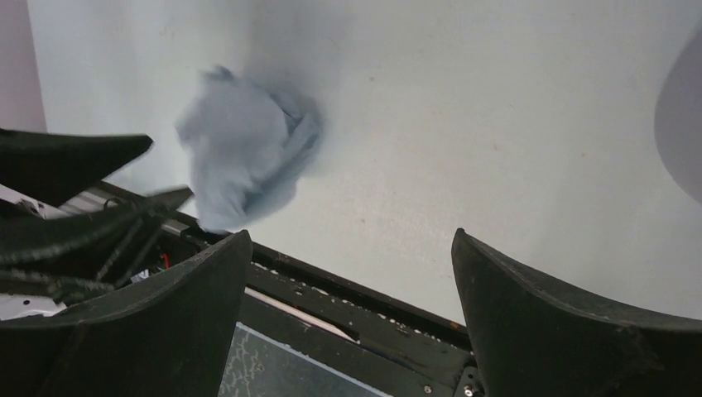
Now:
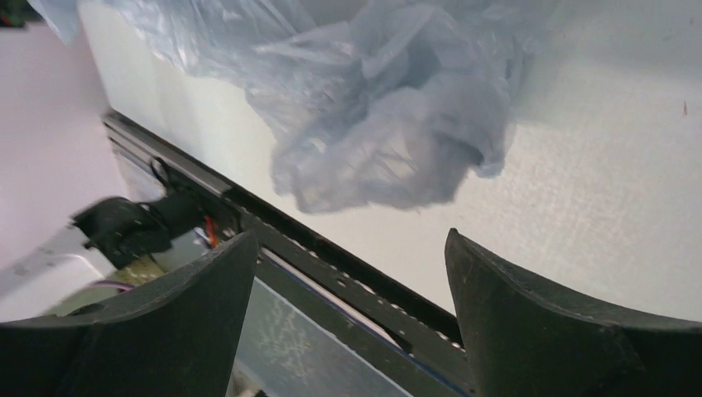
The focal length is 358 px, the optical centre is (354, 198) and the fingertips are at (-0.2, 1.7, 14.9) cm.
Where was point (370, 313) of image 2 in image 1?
[323, 313]
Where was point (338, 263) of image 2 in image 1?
[297, 276]
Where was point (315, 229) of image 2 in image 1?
[276, 249]
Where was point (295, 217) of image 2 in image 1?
[257, 241]
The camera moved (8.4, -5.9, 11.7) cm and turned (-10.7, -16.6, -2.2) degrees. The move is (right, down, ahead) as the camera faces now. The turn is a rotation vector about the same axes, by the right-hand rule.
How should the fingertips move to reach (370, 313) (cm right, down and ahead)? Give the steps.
Same point in image 1: (323, 313)
Lens distortion: small
Without the rotation = (323, 313) rotated by (10.7, 16.6, 2.2) degrees = (424, 244)
Parallax in y = 244 - 313 = -69 px
Pixels from centre = 244 - 198 = 46 px
Depth = (focal length * move down - pixels from centre * move ahead) / parallax = (358 * (-5.9) - 46 * 11.7) / (-69) = (-2112.2 - 538.2) / (-69) = -2650.4 / (-69) = 38.4 cm
Right of the camera = (x - centre x) * depth / focal length = (370 - 354) * 38.4 / 358 = 1.7 cm
Down from the camera = (y - centre y) * depth / focal length = (313 - 198) * 38.4 / 358 = 12.3 cm
From the fingertips = (right, down, depth) - fingertips = (1.7, 12.3, 38.4) - (-0.2, 1.7, 14.9) = (1.9, 10.6, 23.5) cm
Between the fingers? no
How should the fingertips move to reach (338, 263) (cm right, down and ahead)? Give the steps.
Same point in image 1: (297, 276)
Lens distortion: small
Without the rotation = (297, 276) rotated by (10.7, 16.6, 2.2) degrees = (400, 207)
Parallax in x = 400 - 338 = 62 px
Pixels from centre = 400 - 354 = 46 px
Depth = (focal length * move right - pixels from centre * move ahead) / parallax = (358 * 8.4 - 46 * 11.7) / 62 = (3007.2 - 538.2) / 62 = 2469 / 62 = 39.8 cm
Right of the camera = (x - centre x) * depth / focal length = (338 - 354) * 39.8 / 358 = -1.8 cm
Down from the camera = (y - centre y) * depth / focal length = (263 - 198) * 39.8 / 358 = 7.2 cm
From the fingertips = (right, down, depth) - fingertips = (-1.8, 7.2, 39.8) - (-0.2, 1.7, 14.9) = (-1.6, 5.5, 24.9) cm
Between the fingers? no
